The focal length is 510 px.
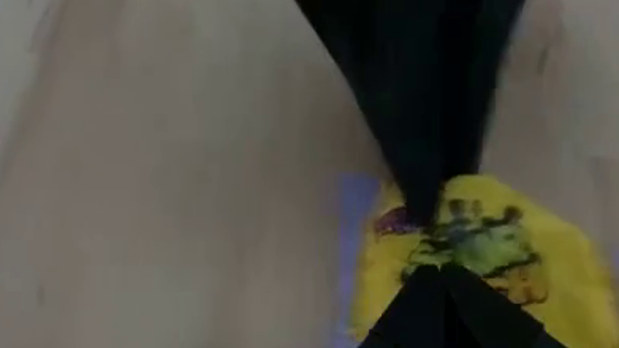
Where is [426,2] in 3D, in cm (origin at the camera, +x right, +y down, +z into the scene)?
(2.7, -3.9, 11.5)

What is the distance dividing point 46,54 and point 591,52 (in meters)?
0.199

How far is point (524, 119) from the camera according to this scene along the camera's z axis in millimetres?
177

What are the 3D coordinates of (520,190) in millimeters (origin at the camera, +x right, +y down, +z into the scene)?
(70, 5, 162)

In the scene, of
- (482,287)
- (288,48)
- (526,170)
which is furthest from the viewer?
(288,48)

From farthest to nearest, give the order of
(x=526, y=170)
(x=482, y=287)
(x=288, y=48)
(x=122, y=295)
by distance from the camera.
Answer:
(x=288, y=48) > (x=526, y=170) > (x=122, y=295) > (x=482, y=287)

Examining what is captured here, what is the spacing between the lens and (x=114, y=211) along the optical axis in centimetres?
15.6

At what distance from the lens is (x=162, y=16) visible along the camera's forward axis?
0.195 meters

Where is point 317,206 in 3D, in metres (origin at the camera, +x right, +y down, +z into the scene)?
(0.003, 0.010, 0.158)

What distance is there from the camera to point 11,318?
0.462 ft

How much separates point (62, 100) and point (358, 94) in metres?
0.098

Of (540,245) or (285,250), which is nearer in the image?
(540,245)

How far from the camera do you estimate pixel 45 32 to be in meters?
0.189

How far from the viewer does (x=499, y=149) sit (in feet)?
0.558

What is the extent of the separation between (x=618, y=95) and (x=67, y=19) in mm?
202

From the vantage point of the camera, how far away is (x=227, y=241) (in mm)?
152

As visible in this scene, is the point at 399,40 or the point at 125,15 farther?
the point at 125,15

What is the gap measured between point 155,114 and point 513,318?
13.4 centimetres

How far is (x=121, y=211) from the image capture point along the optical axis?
0.156m

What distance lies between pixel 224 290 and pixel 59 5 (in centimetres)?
12.2

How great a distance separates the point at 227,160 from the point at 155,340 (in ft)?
0.187

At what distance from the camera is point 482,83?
0.427 feet

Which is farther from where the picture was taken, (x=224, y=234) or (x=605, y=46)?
(x=605, y=46)
